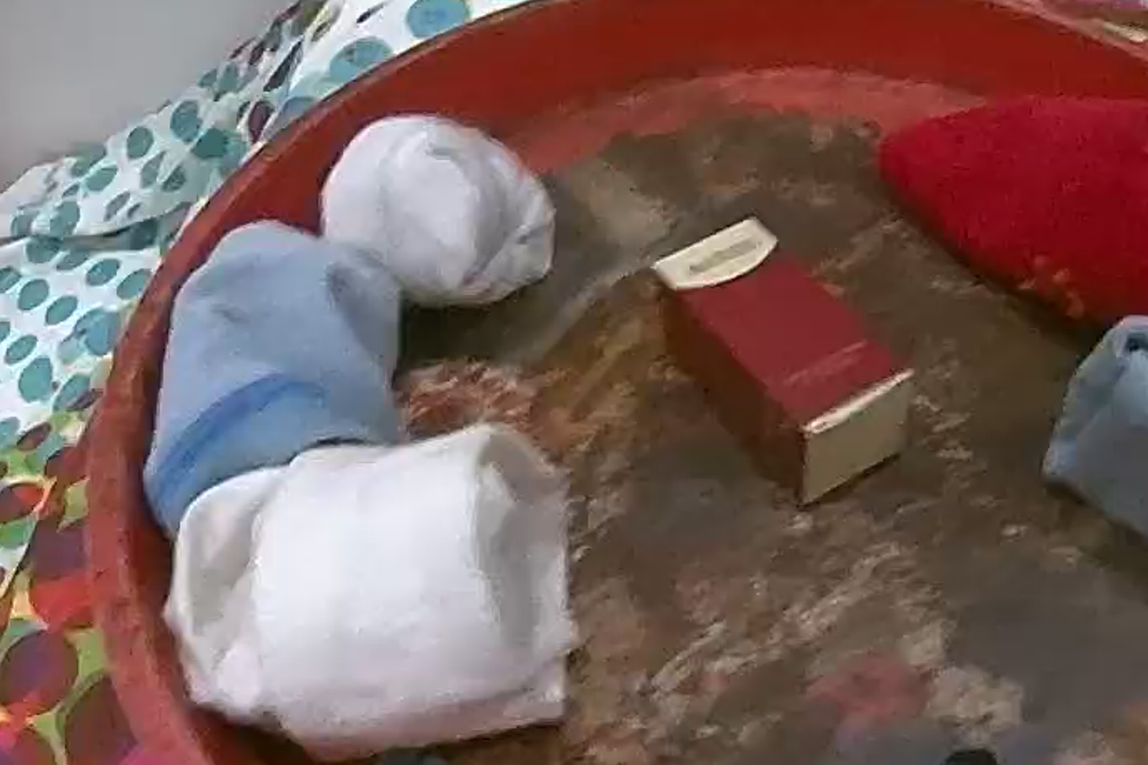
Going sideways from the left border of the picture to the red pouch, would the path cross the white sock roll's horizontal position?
yes

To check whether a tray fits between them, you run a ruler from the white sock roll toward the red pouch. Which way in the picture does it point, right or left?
right

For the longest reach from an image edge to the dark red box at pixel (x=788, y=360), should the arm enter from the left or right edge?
left

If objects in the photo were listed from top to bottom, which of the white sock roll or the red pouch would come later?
the white sock roll

